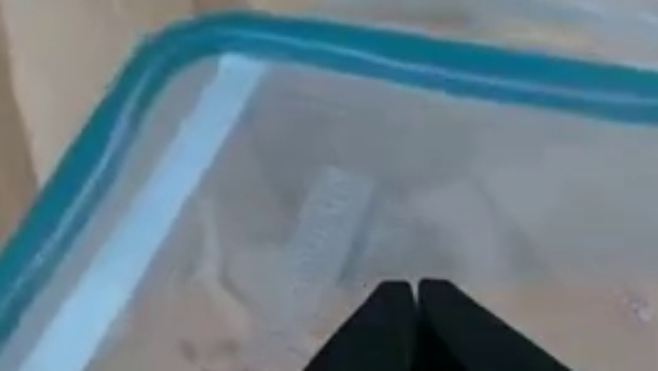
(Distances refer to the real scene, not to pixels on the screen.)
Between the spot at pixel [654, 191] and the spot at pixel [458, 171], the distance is 55 millimeters.
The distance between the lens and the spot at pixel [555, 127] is 241 millimeters.
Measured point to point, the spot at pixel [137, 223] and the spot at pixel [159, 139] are 32 millimeters apart.
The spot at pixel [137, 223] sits 240 millimeters from the camera.
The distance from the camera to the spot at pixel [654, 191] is 223 millimeters.
